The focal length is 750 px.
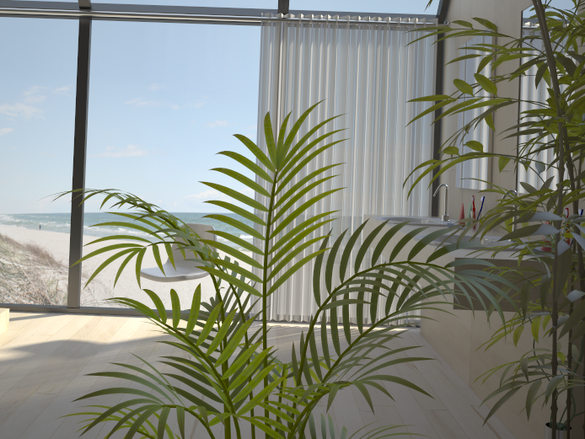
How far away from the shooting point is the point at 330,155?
501cm

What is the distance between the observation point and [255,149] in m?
1.20

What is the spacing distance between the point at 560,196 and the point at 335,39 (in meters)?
3.76

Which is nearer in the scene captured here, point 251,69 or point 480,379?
point 480,379

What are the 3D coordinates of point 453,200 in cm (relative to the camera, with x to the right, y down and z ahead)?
(101, -12, 475)

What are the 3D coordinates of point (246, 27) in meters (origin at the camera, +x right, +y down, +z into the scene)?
(-0.95, -3.98, 15.17)

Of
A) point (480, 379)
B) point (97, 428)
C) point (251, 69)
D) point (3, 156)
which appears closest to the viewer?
point (97, 428)

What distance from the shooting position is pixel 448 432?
3.17m

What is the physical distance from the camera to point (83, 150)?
16.7 ft

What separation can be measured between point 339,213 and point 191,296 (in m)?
10.9

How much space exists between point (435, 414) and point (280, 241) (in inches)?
89.9

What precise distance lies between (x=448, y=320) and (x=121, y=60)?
39.7ft

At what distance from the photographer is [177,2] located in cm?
1503

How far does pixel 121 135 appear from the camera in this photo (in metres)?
15.0

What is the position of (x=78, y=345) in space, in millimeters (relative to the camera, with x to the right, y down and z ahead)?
(-1224, 717, 4295)

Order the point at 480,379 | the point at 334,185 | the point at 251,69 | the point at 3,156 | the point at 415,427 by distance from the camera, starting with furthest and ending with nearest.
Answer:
1. the point at 251,69
2. the point at 3,156
3. the point at 334,185
4. the point at 480,379
5. the point at 415,427

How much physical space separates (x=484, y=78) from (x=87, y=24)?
13.8 ft

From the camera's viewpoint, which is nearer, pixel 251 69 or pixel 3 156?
pixel 3 156

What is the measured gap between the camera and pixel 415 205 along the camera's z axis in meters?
5.08

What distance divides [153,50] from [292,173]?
14.4m

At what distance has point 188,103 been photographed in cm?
1521

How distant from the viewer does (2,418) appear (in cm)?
305

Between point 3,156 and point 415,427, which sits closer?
point 415,427
